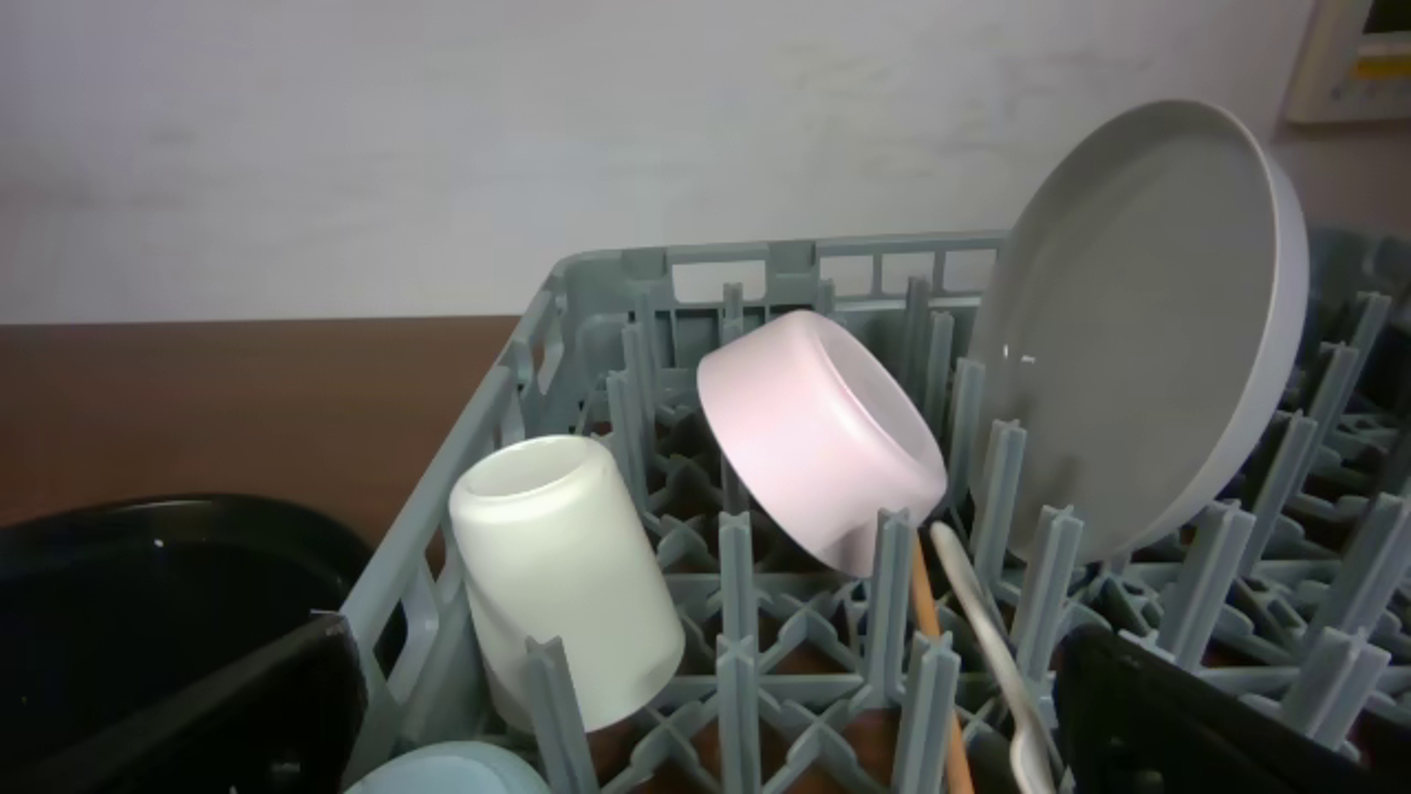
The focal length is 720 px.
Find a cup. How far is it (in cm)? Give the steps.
Location: (565, 581)
Edges: (531, 439), (602, 725)
Size in pixels = √((602 − 531)² + (725 − 439)²) = 295 px
Physical size ≈ 10.1 cm
Depth = focal length × physical size ÷ size in pixels = 720 × 10.1 ÷ 295 = 24.7 cm
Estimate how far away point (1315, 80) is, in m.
0.497
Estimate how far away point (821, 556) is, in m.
0.266
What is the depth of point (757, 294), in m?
0.493
